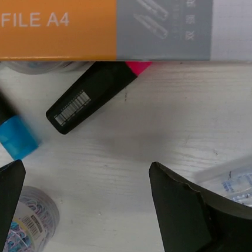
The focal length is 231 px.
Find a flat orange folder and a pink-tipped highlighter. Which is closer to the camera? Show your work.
Flat orange folder: pixel (19, 27), depth ~ 10.4 cm
Pink-tipped highlighter: pixel (95, 86), depth ~ 16.2 cm
Depths: 10.4 < 16.2
Answer: flat orange folder
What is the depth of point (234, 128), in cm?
16.5
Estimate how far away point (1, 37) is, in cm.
10.4
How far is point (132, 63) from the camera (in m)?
0.151
